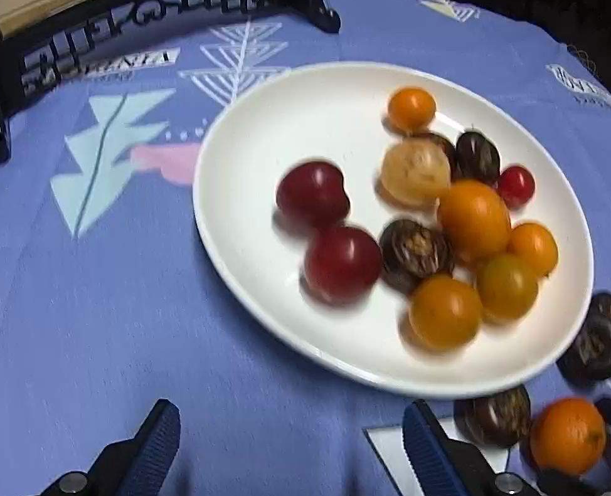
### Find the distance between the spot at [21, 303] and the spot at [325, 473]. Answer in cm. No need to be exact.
Going straight from the spot at [21, 303] to the spot at [325, 473] covers 21 cm.

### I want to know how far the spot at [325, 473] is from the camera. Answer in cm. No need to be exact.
Relative to the camera, the spot at [325, 473] sits at a depth of 15 cm.

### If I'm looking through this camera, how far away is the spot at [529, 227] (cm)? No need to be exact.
The distance between the lens and the spot at [529, 227] is 20 cm.

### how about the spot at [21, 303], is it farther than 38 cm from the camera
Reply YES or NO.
NO.

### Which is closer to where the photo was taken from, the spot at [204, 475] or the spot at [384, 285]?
For the spot at [204, 475] versus the spot at [384, 285], closer to the camera is the spot at [204, 475].

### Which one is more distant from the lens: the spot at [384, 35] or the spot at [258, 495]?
Checking the spot at [384, 35] against the spot at [258, 495], the farther from the camera turns out to be the spot at [384, 35].

